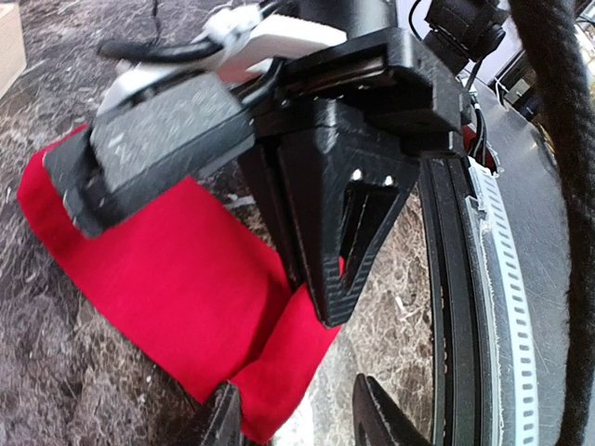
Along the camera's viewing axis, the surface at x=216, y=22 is 6.1 cm out.
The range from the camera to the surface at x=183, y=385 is 11.1 cm.
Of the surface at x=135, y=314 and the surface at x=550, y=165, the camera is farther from the surface at x=550, y=165.
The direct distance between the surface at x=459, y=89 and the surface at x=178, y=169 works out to 10.1 cm.
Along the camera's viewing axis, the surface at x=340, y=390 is 13.8 cm out.
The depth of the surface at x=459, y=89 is 10.0 cm.
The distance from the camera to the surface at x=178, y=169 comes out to 7.0 cm.
